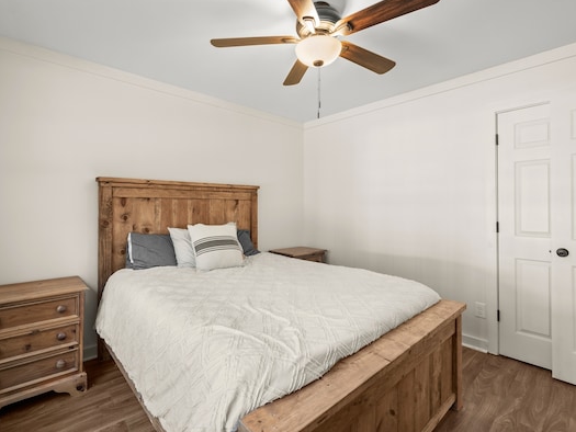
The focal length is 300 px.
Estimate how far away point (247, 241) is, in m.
3.15
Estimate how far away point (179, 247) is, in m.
2.60
